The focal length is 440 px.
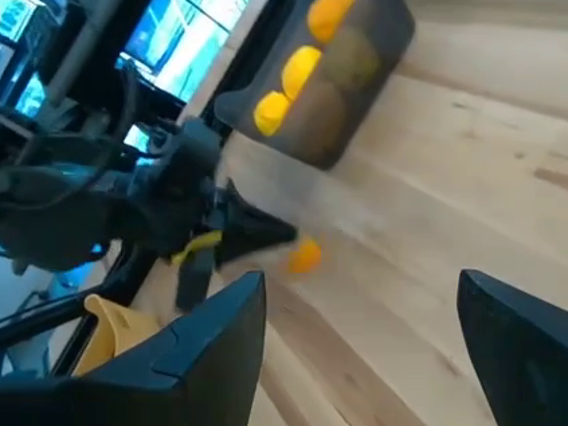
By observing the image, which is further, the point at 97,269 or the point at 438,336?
the point at 97,269

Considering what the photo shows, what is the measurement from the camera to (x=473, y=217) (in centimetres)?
30.4

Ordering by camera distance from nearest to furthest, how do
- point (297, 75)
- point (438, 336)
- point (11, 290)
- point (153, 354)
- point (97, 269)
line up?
point (153, 354) → point (438, 336) → point (297, 75) → point (97, 269) → point (11, 290)

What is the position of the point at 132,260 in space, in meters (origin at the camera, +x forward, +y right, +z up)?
(0.635, -0.210, -0.066)

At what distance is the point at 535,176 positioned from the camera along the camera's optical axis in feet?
0.919

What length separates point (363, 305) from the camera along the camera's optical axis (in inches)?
13.71

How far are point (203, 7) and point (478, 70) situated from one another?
3.031 meters

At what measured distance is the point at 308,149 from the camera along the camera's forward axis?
1.359ft

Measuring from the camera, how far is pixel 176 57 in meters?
3.048

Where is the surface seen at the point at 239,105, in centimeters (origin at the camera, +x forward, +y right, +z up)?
(48.0, -4.6, 11.6)

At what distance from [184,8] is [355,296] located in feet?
10.558

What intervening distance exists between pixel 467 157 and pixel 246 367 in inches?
11.37

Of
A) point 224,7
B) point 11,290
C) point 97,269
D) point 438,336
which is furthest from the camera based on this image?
point 11,290

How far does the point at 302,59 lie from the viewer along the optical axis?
453mm

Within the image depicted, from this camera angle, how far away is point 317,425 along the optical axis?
340mm

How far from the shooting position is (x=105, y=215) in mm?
292

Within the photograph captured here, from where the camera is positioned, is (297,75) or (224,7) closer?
(297,75)

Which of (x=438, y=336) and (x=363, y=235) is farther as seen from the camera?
(x=363, y=235)

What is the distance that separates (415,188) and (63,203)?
25.2 centimetres

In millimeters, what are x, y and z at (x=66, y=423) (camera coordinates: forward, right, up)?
(39, -18, -18)

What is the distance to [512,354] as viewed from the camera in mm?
77

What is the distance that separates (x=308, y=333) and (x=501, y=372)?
1.012 feet

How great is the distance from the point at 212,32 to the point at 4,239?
2.924 m
